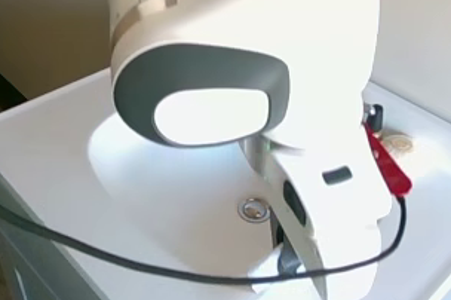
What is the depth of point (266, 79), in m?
0.339
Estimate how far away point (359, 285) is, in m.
0.422
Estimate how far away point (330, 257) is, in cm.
39.8
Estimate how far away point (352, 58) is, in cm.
35.8
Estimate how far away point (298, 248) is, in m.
0.459
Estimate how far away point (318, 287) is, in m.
0.433
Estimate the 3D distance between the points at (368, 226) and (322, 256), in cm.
4.0
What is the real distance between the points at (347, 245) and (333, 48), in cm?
14.5
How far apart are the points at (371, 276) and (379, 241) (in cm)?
3.3
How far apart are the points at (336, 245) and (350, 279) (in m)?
0.035
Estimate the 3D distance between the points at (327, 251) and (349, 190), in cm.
4.5
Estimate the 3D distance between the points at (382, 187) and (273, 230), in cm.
17.1
